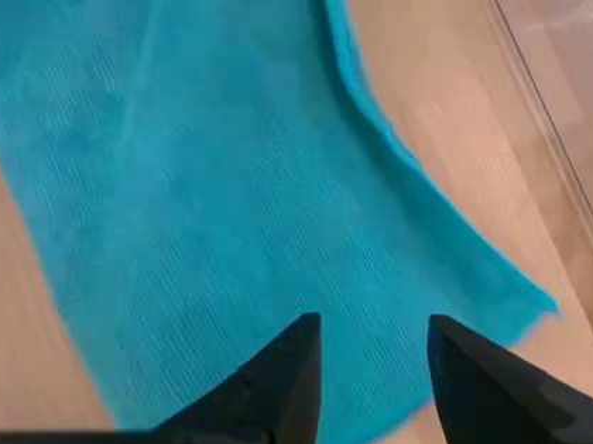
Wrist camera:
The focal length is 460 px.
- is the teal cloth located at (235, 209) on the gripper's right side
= Nope
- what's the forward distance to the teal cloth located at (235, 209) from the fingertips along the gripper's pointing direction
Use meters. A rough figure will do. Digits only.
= 0.07
